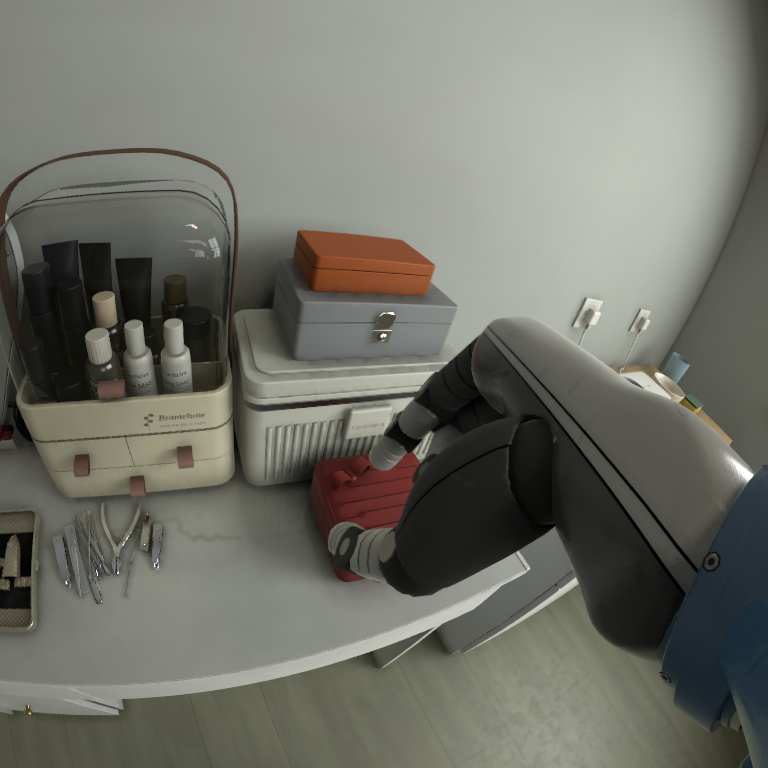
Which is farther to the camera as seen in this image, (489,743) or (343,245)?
(489,743)

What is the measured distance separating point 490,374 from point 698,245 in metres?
1.37

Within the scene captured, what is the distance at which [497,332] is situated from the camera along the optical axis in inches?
5.97

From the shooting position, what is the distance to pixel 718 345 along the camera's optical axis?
109.9 centimetres

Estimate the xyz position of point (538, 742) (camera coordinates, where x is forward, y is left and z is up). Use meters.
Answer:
(0.715, -0.468, -1.086)

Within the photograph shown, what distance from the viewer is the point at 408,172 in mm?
471

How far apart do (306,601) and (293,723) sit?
0.76 meters

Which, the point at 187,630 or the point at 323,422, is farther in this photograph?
the point at 323,422

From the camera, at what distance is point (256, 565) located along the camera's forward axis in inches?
14.43

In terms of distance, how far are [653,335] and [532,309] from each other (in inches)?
30.13

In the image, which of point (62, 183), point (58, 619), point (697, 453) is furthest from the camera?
point (62, 183)

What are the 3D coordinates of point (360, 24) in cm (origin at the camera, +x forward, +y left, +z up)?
(31.0, 2.8, 43.0)

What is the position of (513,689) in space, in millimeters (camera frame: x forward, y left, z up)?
(869, -404, -954)

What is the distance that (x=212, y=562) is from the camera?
35.3 centimetres

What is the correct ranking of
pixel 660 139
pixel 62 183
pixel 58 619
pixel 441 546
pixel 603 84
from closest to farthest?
pixel 441 546
pixel 58 619
pixel 62 183
pixel 603 84
pixel 660 139

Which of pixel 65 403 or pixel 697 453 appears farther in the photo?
pixel 65 403

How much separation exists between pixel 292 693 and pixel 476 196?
1214 mm

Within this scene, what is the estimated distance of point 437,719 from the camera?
2.532 feet

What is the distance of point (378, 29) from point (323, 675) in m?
1.35

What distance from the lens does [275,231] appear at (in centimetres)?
45.5

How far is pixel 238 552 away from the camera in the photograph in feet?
1.22

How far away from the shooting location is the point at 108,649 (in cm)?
23.4

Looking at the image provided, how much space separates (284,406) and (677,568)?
1.206ft
